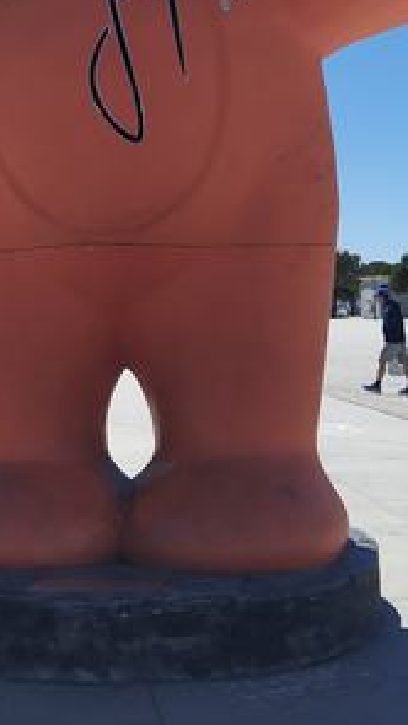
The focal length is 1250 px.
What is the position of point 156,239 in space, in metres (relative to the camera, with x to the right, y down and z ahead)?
(-0.14, -0.37, 3.74)

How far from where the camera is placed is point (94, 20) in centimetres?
355

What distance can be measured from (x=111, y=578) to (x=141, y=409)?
918 cm

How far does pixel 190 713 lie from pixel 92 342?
1.19 metres

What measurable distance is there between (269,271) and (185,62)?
68 cm

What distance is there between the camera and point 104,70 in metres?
3.55

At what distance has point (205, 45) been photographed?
3.60 meters

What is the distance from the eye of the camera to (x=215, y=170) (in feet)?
12.0

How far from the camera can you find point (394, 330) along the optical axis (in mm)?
14636

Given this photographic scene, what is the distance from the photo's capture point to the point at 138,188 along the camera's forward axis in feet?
12.0

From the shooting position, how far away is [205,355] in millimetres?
3842

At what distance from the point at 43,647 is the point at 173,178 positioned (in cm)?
137

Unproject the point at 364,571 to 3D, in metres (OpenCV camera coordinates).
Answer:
(0.48, 0.62, 3.85)

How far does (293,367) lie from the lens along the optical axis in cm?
388

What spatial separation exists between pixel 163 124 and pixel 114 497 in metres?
1.18

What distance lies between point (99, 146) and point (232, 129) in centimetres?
40

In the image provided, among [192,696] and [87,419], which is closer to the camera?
[192,696]

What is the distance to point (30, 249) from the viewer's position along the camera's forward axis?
3756 mm

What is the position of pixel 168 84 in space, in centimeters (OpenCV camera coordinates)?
(-10, -81, 357)
